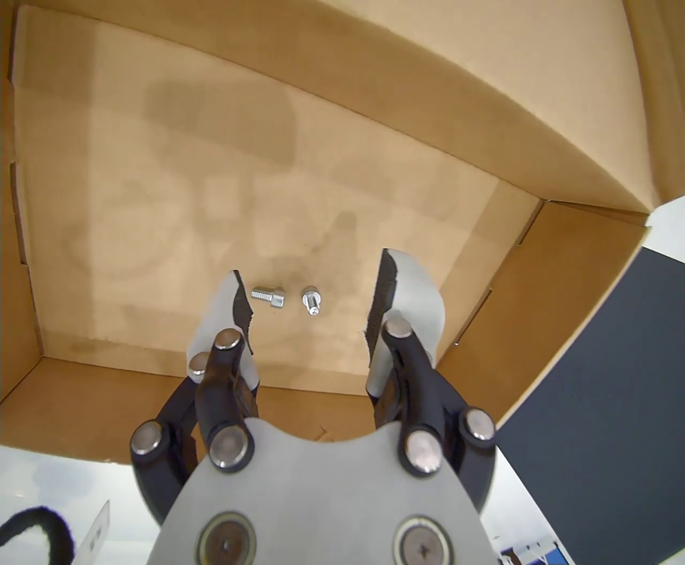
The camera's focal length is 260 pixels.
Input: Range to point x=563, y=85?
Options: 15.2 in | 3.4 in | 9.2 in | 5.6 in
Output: 3.4 in
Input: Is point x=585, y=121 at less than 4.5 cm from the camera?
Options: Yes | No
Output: No
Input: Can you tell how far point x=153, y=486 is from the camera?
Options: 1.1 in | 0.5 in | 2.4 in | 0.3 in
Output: 2.4 in
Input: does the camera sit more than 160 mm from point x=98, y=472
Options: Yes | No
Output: Yes
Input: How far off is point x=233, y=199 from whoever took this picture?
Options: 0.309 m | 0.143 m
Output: 0.143 m
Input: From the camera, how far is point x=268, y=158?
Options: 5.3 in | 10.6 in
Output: 5.3 in
